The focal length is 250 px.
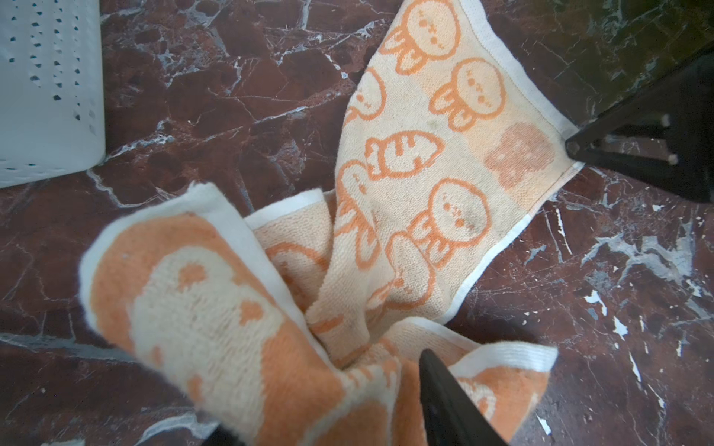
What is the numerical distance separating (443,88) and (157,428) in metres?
0.295

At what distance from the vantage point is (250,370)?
6.8 cm

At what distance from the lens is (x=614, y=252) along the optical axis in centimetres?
18.5

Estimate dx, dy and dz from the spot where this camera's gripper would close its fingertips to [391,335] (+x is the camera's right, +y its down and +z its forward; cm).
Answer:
(2.3, 1.4, 5.9)

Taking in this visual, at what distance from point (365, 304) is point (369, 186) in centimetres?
7.6

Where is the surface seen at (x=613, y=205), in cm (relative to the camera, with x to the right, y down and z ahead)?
(19.9, -1.2, 19.3)

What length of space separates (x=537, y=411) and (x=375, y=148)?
0.647 ft

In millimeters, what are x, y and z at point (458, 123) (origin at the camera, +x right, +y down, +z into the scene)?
(80, -72, 196)

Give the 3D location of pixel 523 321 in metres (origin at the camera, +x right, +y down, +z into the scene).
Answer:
(0.116, 0.064, 0.173)

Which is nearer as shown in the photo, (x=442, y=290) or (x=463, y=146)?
(x=442, y=290)

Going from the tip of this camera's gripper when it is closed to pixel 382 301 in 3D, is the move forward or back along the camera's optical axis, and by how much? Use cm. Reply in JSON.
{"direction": "forward", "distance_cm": 6.9}

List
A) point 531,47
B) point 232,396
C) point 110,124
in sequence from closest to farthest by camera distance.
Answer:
point 232,396
point 110,124
point 531,47

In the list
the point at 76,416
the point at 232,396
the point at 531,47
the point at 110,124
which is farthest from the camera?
the point at 531,47

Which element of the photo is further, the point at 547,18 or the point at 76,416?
the point at 547,18

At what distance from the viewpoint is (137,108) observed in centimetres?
19.6

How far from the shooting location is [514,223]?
7.24 inches

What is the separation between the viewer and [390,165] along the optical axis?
0.611ft

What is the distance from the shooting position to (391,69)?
0.657 ft

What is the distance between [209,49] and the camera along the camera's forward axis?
0.684 ft

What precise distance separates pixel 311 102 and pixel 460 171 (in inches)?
5.04

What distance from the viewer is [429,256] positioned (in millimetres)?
176

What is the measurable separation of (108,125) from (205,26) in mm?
109

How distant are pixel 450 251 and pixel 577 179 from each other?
0.119 metres

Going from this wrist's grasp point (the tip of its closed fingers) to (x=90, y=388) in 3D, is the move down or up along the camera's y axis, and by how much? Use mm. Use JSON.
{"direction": "down", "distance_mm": 47}

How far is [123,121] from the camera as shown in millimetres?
193

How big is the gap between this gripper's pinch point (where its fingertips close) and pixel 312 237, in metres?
0.070

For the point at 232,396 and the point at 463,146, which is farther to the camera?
the point at 463,146
